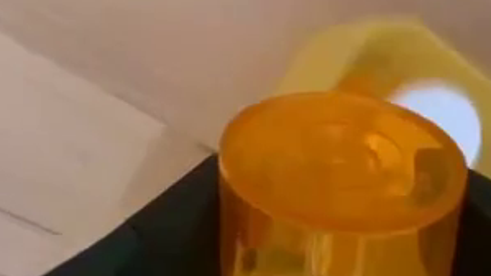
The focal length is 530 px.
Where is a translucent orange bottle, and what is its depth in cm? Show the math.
Pixel: (342, 171)
Edges: (222, 235), (455, 235)
Apparent span = 455 - 222 = 233 px
True span ≈ 3.6 cm
Depth = focal length × true span / apparent span = 530 × 3.6 / 233 = 8.2 cm
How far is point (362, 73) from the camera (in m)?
0.247
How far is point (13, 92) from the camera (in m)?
0.220
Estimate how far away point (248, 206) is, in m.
0.078
